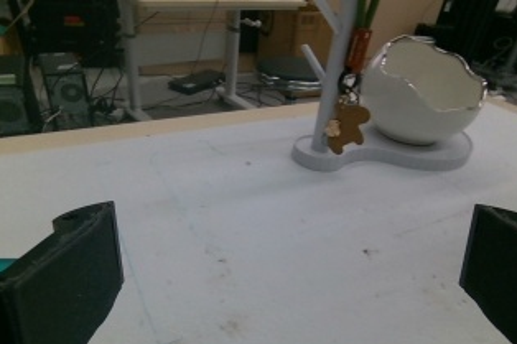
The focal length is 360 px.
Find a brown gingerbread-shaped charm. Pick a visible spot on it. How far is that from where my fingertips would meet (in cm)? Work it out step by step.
Where the fingertips would meet: at (285, 220), depth ≈ 11.4 cm
Brown gingerbread-shaped charm: at (343, 132), depth ≈ 36.3 cm
Ahead = object depth − fingertip depth = 36.3 − 11.4 = 24.9 cm
Right of the fingertips ≈ 8.0 cm
Down from the fingertips ≈ -7.3 cm
Distance = √(ahead² + right² + down²) = √(24.9² + 8.0² + (-7.3)²) = 27.2 cm
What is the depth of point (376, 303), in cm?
24.4
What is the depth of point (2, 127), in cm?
127.6
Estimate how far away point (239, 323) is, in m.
0.222
